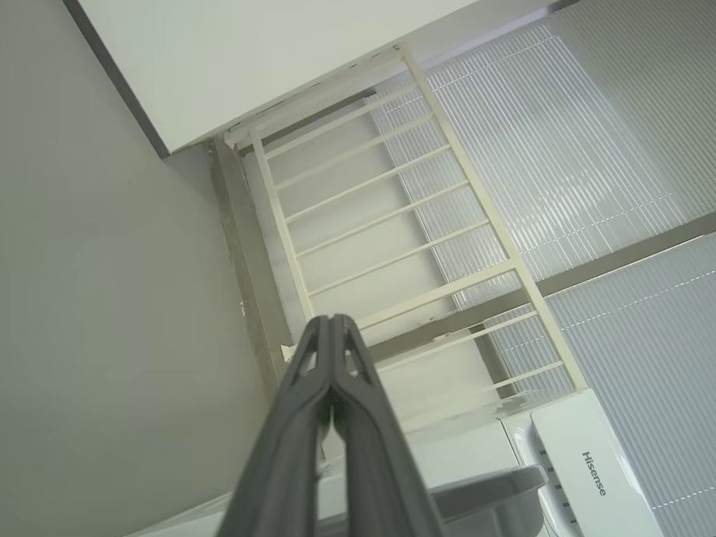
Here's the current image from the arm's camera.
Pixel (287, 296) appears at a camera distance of 5 feet.
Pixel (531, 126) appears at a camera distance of 5 feet.
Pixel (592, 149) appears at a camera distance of 5 feet.
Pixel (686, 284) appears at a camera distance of 4 feet.
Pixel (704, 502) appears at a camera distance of 4 feet.
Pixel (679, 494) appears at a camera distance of 4 feet.
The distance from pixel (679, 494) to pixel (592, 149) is 4 feet.
